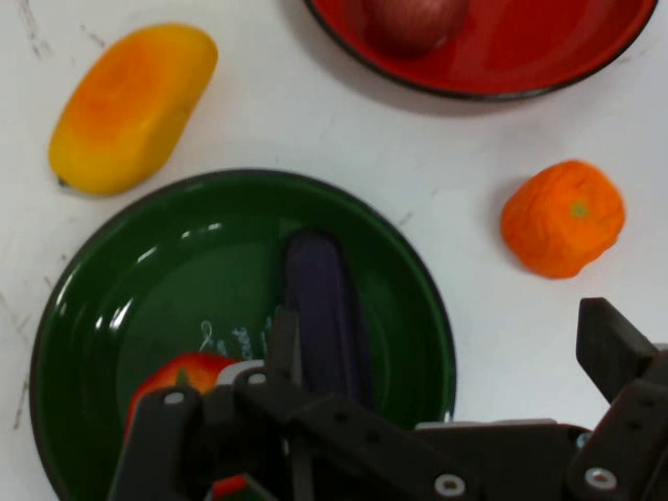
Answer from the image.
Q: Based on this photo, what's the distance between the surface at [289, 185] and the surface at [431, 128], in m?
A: 0.105
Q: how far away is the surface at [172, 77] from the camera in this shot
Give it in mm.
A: 365
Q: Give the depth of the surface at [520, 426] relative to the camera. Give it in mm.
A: 117
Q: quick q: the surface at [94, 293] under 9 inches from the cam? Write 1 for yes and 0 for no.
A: 0
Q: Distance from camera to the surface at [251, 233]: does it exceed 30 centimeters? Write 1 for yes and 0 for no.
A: 1
